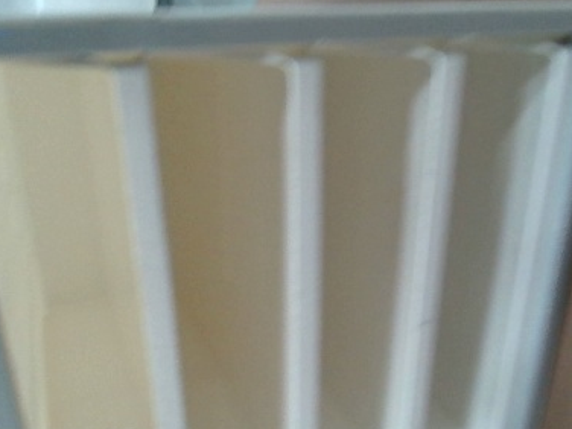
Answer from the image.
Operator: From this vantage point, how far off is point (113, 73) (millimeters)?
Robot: Looks like 200 mm.
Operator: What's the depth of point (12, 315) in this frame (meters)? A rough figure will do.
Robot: 0.22 m, roughly.
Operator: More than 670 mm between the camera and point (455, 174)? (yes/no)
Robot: no
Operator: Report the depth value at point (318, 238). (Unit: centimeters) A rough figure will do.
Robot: Somewhere near 26 cm.
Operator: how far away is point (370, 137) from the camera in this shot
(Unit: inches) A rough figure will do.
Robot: 11 in from the camera.
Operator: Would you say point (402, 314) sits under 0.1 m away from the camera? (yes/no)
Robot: no
